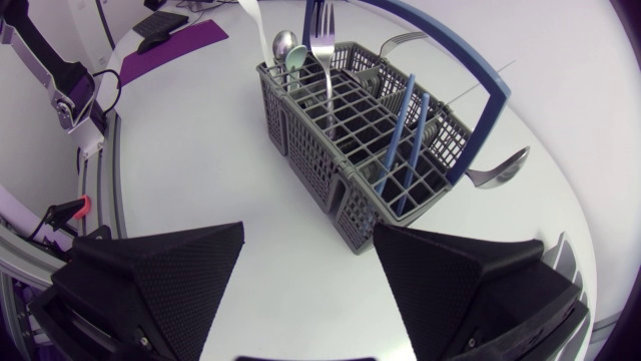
- Which has more distance from the camera: the spot at pixel 491,154 or the spot at pixel 372,22? Use a full sentence.
- Comparing the spot at pixel 372,22 with the spot at pixel 491,154, the object at greater depth is the spot at pixel 372,22.
- the depth at the spot at pixel 264,219 (metres)? Use a full sentence.
- In camera coordinates, the spot at pixel 264,219 has a depth of 0.262 m.
- Let me check the distance from the spot at pixel 264,219 to the spot at pixel 454,223. I need it in metres. Use a full sentence.
- The distance separating the spot at pixel 264,219 and the spot at pixel 454,223 is roughly 0.253 m.
